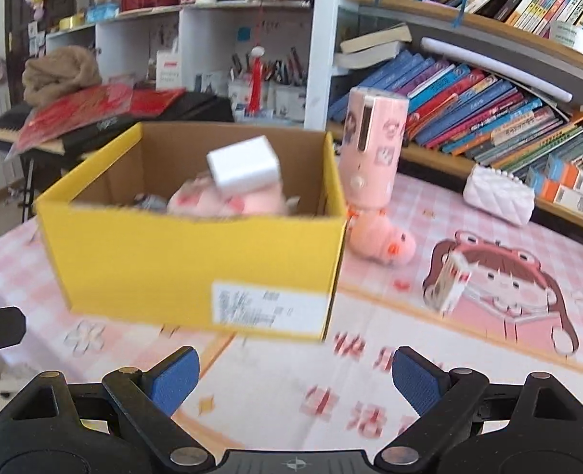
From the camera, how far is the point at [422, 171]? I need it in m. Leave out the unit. 0.664
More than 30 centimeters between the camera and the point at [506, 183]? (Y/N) Y
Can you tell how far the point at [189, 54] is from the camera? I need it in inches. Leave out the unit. 33.0
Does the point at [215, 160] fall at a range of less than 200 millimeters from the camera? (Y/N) N
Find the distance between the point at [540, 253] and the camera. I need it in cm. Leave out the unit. 45.4
